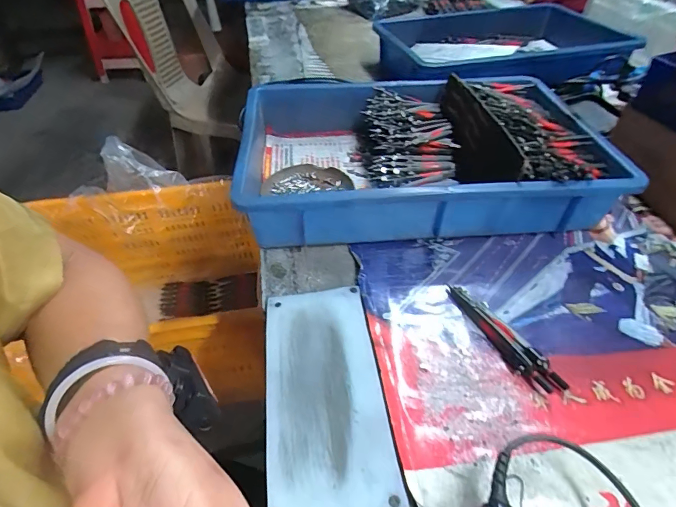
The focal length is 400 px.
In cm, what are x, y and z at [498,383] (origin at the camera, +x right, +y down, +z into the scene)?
(13.7, 11.2, 34.4)

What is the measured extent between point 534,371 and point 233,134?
1.092 meters

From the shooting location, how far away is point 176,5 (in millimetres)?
1436

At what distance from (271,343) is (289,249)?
0.130m

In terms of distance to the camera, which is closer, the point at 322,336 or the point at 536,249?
the point at 322,336

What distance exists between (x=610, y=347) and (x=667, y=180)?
276mm

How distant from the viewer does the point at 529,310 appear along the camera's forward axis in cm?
40.2

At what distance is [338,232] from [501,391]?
0.741 feet

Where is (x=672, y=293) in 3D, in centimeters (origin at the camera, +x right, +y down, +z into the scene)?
(34.6, 4.1, 41.7)

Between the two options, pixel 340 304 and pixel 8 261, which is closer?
pixel 8 261

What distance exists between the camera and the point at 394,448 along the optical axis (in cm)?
29.9

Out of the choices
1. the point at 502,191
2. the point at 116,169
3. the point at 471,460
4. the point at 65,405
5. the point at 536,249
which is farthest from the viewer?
the point at 116,169

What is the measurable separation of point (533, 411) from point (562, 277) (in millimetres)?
171

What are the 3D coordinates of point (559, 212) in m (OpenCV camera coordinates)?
(0.248, -0.046, 0.450)

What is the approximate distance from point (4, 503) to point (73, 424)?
39 millimetres

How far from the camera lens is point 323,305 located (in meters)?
0.393

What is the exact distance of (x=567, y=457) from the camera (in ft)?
0.986

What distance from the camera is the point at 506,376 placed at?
349 millimetres

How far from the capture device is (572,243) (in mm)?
471

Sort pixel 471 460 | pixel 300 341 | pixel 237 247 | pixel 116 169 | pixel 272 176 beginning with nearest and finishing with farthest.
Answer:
pixel 471 460 → pixel 300 341 → pixel 272 176 → pixel 116 169 → pixel 237 247

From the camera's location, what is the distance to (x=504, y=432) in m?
0.315

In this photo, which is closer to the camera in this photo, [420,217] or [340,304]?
[340,304]

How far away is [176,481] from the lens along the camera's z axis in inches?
7.15
